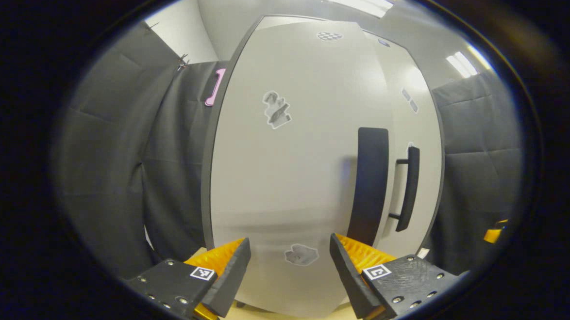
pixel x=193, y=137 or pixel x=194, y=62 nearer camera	pixel x=193, y=137
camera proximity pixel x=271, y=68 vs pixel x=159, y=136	pixel x=271, y=68
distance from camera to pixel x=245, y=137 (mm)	200
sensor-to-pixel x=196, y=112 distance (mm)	787
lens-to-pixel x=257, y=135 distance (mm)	200
